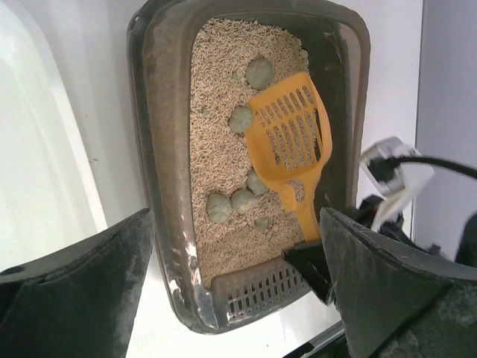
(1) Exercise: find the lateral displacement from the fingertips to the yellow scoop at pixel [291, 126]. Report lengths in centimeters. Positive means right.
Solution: 5.9
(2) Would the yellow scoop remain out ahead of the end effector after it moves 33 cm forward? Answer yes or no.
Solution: no
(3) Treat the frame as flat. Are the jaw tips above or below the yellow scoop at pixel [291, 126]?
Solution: below
